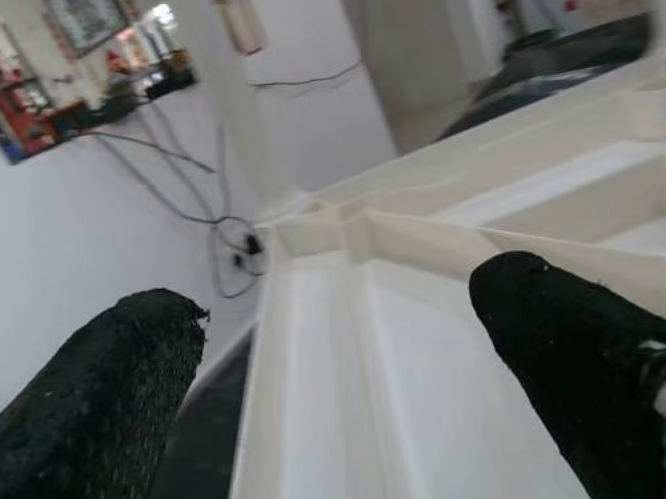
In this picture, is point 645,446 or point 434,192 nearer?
point 645,446

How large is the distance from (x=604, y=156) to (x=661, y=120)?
1.56 inches

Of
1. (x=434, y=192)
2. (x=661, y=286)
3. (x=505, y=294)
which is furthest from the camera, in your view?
(x=434, y=192)

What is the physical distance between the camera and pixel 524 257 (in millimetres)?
96

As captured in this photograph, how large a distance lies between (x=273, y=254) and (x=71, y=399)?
0.29 meters

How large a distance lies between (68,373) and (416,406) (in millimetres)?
166

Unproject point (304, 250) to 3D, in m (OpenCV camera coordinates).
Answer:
(-0.020, 0.001, 0.383)

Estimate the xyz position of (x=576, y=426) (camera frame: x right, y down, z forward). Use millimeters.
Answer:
(34, 25, 76)

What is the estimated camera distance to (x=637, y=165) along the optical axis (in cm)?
27.0

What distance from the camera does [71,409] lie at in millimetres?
61

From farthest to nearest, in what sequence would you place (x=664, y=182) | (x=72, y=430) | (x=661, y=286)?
1. (x=664, y=182)
2. (x=661, y=286)
3. (x=72, y=430)

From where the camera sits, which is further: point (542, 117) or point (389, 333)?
point (542, 117)

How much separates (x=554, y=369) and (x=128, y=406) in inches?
2.37

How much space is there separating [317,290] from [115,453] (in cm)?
26.7

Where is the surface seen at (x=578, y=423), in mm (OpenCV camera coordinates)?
(34, 24, 76)

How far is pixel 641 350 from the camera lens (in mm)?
64

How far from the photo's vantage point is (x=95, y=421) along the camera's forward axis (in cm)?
6.3

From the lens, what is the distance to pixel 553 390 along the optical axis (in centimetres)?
8.1

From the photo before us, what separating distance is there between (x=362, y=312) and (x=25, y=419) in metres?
0.24

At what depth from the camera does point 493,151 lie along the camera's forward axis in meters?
0.36

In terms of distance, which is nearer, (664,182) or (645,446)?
(645,446)

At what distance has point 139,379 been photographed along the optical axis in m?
0.07

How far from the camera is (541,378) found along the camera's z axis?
85mm
